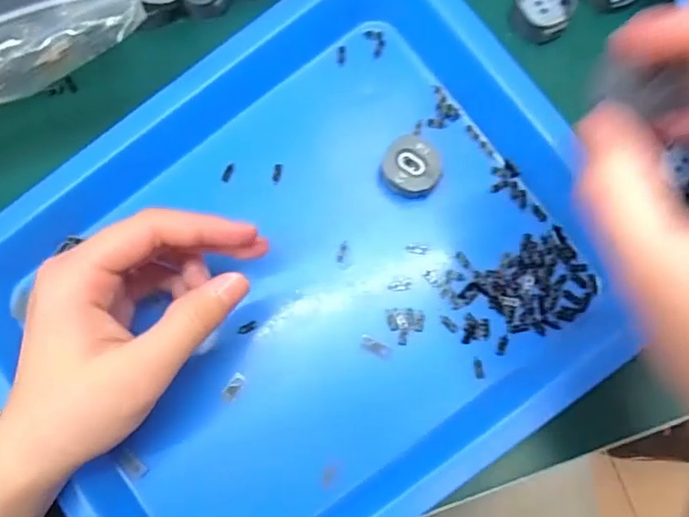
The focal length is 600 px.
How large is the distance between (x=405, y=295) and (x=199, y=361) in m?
0.107

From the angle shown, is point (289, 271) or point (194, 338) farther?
point (289, 271)

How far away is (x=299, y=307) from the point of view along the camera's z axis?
29.5cm

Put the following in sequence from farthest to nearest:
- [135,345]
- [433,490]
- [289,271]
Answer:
[289,271] > [433,490] > [135,345]

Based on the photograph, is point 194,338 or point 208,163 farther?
point 208,163

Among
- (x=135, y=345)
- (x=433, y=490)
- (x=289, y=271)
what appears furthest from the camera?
(x=289, y=271)

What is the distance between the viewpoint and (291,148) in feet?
1.015

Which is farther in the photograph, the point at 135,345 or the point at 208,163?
the point at 208,163

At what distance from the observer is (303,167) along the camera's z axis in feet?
1.009

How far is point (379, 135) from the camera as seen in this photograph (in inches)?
12.26

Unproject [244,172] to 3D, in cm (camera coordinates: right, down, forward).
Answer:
(-5.2, -4.3, 30.7)

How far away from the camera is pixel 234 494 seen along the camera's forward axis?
28.0cm

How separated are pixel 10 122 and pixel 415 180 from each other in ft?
0.712

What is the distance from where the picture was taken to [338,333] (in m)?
0.293

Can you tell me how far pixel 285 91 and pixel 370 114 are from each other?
0.045 meters

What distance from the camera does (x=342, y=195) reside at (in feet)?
1.002

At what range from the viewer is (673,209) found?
0.619ft

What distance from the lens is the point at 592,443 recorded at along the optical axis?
0.954 ft

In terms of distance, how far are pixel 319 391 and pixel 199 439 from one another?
6.4cm

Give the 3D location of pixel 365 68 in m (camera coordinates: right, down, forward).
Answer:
(0.009, -0.096, 0.318)

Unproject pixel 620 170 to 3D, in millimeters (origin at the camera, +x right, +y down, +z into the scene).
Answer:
(84, -26, 198)

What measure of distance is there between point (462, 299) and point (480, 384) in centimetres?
4.1

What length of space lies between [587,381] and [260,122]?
0.648ft
